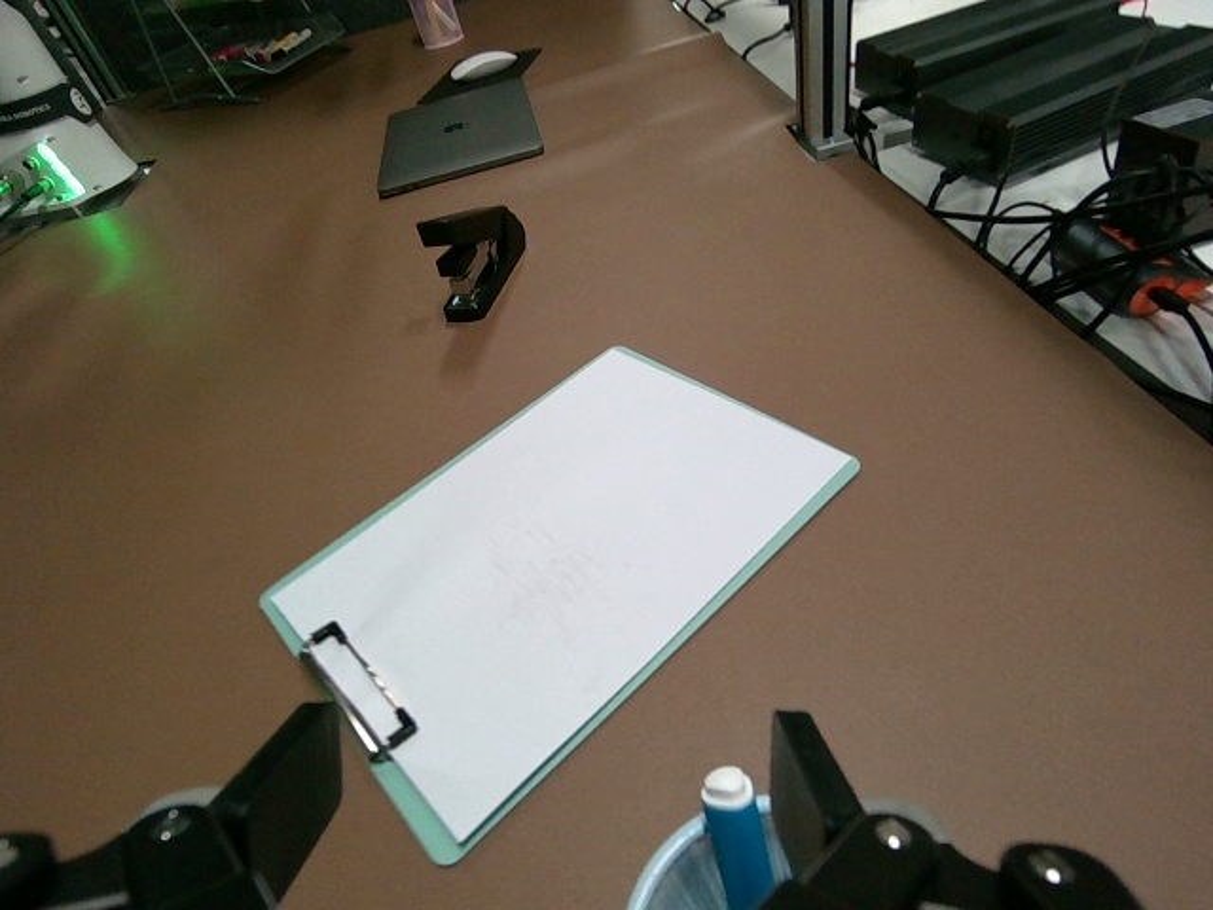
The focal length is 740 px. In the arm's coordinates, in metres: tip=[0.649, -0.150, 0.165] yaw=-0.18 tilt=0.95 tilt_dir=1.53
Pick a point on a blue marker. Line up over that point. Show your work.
Blue marker: at (738, 844)
Where the gripper would land: below the image
Offset right in the image ≈ 0.032 m
Offset up in the image ≈ -0.004 m
Image right, in the arm's axes = (cos(yaw), sin(yaw)) = (cos(-0.18), sin(-0.18)) = (0.984, -0.179)
Image up, in the arm's axes = (-sin(yaw), cos(yaw)) = (0.179, 0.984)
Move = offset right × image right + offset up × image up = 0.032 × (0.984, -0.179) + (-0.004) × (0.179, 0.984) = (0.031, -0.010) m
Goal = tip + move = (0.649, -0.150) + (0.031, -0.010) = (0.680, -0.160) m
Distance to move = √(0.031² + (-0.010)²) = 0.033 m
Lined up already (within 0.02 m)? 0.033 ≥ 0.02, so no
